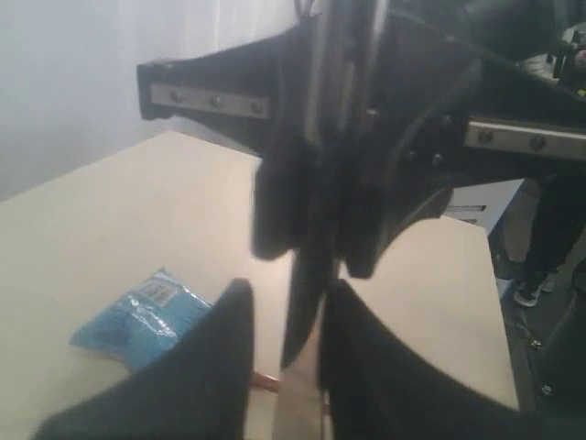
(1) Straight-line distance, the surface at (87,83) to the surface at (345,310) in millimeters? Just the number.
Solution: 1157
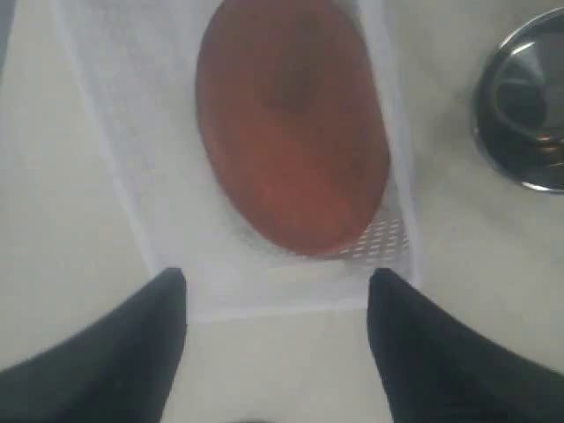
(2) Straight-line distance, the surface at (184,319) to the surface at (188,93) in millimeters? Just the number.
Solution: 228
